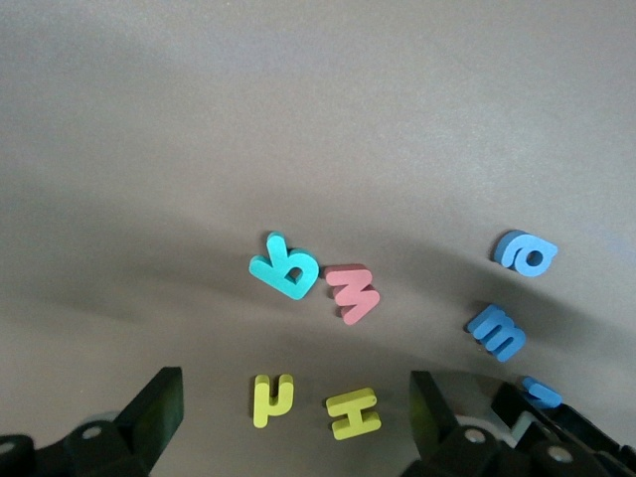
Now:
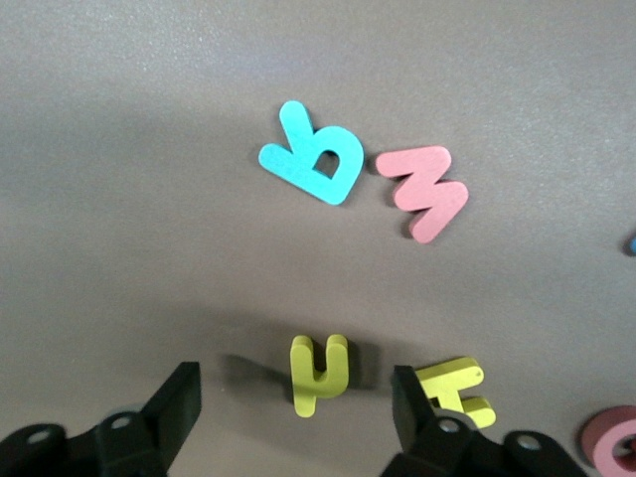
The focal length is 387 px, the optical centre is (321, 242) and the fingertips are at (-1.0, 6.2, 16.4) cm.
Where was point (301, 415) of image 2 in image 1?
[257, 426]
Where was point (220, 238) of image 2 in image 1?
[214, 314]
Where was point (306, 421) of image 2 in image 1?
[259, 431]
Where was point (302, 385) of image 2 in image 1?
[260, 406]
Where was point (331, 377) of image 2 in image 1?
[280, 402]
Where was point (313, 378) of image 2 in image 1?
[268, 402]
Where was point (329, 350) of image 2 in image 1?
[280, 384]
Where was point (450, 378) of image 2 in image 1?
[356, 402]
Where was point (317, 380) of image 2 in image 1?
[270, 403]
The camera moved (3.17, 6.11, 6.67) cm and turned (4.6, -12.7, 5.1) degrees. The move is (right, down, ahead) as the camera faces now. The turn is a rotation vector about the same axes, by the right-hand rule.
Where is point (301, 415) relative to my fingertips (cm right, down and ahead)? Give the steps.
Match in image 1: (257, 426)
Lens distortion: small
With the camera's turn undone = (257, 426) rotated by (-4.6, 12.7, -5.1) degrees = (361, 466)
Parallax in x = 361 - 301 = 60 px
Pixels from centre = 361 - 321 = 40 px
Depth = (focal length * move right - pixels from centre * move ahead) / parallax = (387 * 3.17 - 40 * 6.67) / 60 = (1226.79 - 266.8) / 60 = 959.99 / 60 = 16.0 cm
Right of the camera = (x - centre x) * depth / focal length = (301 - 321) * 16.0 / 387 = -0.8 cm
Down from the camera = (y - centre y) * depth / focal length = (415 - 242) * 16.0 / 387 = 7.2 cm
Offset = (right, down, depth) - fingertips = (-0.8, 7.2, 16.0) - (-1.0, 6.2, 16.4) = (0.2, 1.0, -0.4) cm
Between the fingers? maybe
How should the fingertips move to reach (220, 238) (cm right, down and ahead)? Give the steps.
Match in image 1: (214, 314)
Lens distortion: small
With the camera's turn undone = (214, 314) rotated by (-4.6, 12.7, -5.1) degrees = (309, 349)
Parallax in y = 349 - 238 = 111 px
Pixels from centre = 349 - 242 = 107 px
Depth = (focal length * move down - pixels from centre * move ahead) / parallax = (387 * 6.11 - 107 * 6.67) / 111 = (2364.57 - 713.69) / 111 = 1650.88 / 111 = 14.9 cm
Right of the camera = (x - centre x) * depth / focal length = (220 - 321) * 14.9 / 387 = -3.9 cm
Down from the camera = (y - centre y) * depth / focal length = (238 - 242) * 14.9 / 387 = -0.2 cm
Offset = (right, down, depth) - fingertips = (-3.9, -0.2, 14.9) - (-1.0, 6.2, 16.4) = (-2.9, -6.4, -1.5) cm
Between the fingers? no
